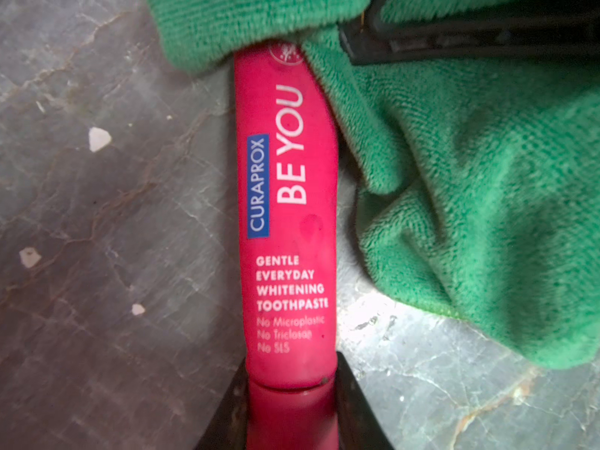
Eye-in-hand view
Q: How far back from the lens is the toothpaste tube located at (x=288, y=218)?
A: 8 centimetres.
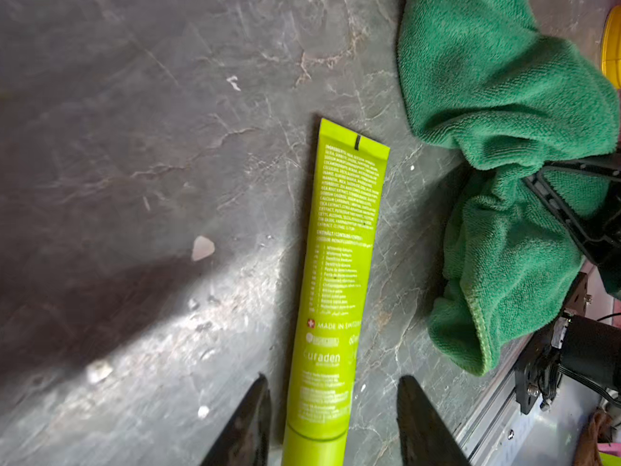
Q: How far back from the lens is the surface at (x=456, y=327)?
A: 19 centimetres.
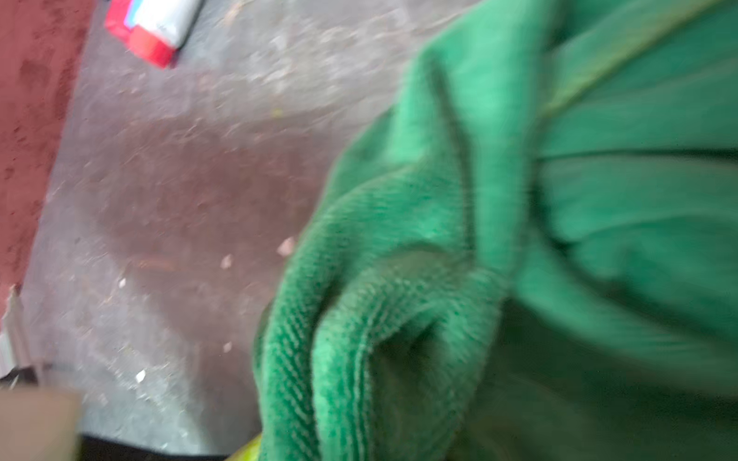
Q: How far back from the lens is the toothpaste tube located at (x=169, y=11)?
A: 24 centimetres.
